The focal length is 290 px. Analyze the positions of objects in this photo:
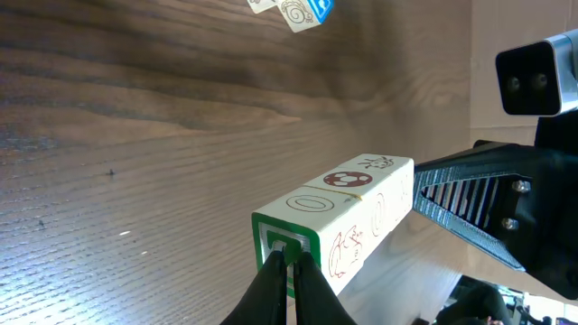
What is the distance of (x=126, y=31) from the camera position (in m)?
0.162

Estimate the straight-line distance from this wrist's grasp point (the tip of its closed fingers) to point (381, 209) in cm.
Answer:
5.0

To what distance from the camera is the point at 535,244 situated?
0.486ft

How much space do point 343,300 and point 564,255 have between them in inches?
9.78

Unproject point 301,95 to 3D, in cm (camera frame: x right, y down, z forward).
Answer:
(0.9, -6.3, 27.0)

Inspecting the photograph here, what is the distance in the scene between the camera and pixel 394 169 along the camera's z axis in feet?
0.451

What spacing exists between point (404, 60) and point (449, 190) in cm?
32.2

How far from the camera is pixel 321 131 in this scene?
294 millimetres

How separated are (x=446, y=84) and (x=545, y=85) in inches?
18.42

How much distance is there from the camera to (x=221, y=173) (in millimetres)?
213

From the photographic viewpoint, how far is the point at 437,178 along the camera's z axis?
15.8cm

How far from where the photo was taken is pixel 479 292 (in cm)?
155.4

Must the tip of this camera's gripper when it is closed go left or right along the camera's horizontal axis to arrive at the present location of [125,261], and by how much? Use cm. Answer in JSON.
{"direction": "left", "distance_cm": 9.5}

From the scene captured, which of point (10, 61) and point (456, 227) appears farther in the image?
point (456, 227)

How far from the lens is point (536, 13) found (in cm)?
60.9

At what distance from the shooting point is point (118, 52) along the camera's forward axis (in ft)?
0.525

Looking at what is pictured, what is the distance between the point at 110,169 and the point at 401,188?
0.154 meters

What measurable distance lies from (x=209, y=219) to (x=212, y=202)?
12 mm

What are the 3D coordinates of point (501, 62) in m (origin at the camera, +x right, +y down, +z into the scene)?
(0.128, -0.061, 0.176)

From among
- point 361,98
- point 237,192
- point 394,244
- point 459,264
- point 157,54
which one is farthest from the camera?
point 459,264

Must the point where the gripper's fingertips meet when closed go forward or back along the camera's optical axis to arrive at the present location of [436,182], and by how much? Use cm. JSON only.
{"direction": "forward", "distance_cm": 6.3}

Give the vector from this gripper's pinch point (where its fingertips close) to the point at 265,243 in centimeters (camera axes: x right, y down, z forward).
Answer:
(-0.8, -0.5, 1.0)

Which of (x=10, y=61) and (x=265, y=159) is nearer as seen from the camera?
(x=10, y=61)

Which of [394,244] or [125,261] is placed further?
[394,244]

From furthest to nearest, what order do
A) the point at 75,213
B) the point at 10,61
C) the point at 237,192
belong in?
the point at 237,192, the point at 75,213, the point at 10,61

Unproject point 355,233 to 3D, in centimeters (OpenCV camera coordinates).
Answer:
(2.4, 2.6, 10.8)

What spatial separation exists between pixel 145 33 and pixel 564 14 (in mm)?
783
